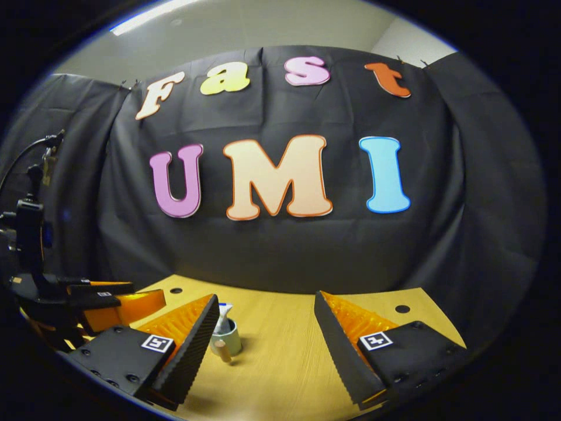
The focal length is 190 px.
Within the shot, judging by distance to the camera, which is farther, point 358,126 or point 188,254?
point 188,254

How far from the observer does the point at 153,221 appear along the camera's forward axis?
2.329ft

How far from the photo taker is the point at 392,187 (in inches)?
23.83

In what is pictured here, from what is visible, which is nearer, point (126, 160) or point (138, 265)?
point (126, 160)

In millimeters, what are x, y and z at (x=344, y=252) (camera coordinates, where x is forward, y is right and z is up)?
(667, 244, -178)

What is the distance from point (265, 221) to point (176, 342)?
2.066 feet

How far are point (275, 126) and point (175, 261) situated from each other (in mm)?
813

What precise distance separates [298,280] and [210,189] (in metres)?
0.538

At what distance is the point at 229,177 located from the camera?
698 millimetres

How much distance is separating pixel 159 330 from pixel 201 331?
29 millimetres

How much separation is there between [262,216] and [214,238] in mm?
231

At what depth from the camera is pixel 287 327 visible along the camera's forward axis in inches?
20.81

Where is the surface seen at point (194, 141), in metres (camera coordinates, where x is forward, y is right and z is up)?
(0.636, -0.331, 0.312)

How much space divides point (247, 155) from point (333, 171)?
0.321m

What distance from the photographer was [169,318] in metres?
0.091

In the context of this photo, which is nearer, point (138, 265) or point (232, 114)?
point (232, 114)

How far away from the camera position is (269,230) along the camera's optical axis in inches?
27.49

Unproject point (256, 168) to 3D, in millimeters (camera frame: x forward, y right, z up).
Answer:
(670, -86, 175)

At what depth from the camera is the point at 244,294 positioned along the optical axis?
29.23 inches

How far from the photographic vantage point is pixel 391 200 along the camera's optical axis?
0.613 metres

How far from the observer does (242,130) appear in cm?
65.8
